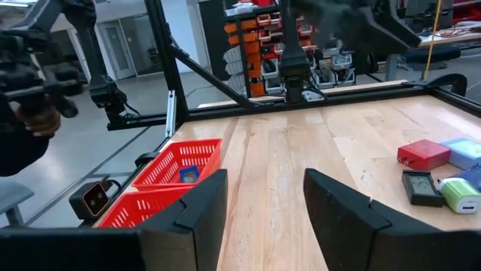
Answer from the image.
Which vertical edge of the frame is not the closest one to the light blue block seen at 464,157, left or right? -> left
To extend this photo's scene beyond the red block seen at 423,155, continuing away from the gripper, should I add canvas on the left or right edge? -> right
